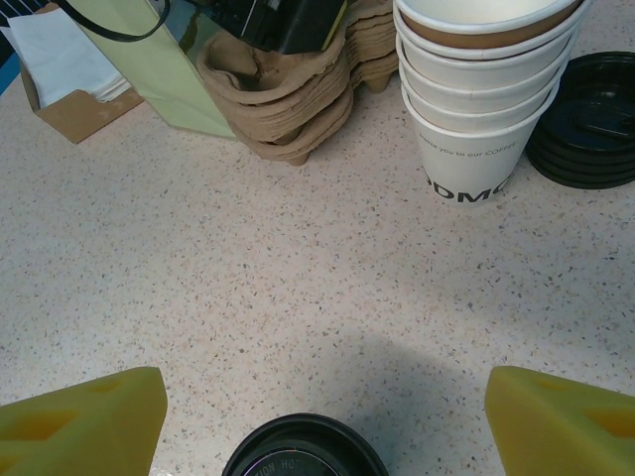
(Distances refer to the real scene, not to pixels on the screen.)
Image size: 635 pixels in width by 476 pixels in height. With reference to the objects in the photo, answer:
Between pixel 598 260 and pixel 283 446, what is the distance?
248 mm

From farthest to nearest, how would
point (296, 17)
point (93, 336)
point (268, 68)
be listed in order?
point (93, 336)
point (268, 68)
point (296, 17)

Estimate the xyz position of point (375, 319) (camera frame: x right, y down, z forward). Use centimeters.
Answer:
(4.3, 6.0, 29.8)

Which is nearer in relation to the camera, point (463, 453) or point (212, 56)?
point (463, 453)

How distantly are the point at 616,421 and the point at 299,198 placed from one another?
0.309 meters

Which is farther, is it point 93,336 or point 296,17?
point 93,336

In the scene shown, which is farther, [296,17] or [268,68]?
[268,68]

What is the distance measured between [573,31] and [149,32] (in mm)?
280

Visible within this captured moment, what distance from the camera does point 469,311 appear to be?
0.926ft

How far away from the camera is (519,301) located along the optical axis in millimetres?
276

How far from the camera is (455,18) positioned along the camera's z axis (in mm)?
192

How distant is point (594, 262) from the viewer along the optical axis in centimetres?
27.3

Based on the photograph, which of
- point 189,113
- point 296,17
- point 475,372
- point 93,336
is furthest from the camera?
point 189,113

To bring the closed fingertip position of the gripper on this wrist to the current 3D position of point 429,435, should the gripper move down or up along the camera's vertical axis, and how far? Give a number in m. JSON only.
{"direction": "down", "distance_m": 0.095}

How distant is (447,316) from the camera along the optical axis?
28.5cm

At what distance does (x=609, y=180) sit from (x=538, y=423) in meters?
0.265

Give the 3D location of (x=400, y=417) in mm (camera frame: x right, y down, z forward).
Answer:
(56, 121, 266)

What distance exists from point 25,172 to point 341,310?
455 millimetres

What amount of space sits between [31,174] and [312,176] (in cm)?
37.5

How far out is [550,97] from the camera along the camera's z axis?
0.685 ft

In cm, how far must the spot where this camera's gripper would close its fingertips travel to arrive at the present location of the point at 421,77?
16.6

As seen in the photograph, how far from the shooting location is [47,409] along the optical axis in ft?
0.232

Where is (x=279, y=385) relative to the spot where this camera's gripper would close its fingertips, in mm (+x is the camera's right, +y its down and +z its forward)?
(-32, 75, 204)

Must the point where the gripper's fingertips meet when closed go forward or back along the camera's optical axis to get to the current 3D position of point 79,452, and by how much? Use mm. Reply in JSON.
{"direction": "back", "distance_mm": 30}

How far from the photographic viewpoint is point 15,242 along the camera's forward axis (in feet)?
1.447

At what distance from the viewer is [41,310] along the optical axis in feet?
1.281

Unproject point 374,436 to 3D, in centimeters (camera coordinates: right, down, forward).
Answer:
(3.8, 13.4, 26.6)
